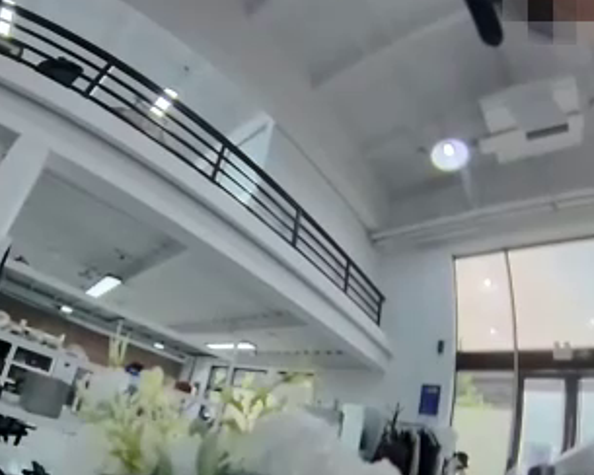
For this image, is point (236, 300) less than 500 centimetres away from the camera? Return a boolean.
True
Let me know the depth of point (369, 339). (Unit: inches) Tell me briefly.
The camera is separated from point (369, 339) by 169.9 inches.
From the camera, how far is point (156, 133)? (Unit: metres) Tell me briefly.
Along the camera's viewing axis, point (156, 133) is 2.650 metres out.
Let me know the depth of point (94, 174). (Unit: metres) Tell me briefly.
Along the camera's viewing axis, point (94, 174) is 1.703 metres out.
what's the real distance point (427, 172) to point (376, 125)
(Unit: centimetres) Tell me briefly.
Straight-line distance, point (427, 172) to point (376, 125): 132.6 centimetres.
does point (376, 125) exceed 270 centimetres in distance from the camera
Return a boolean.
True
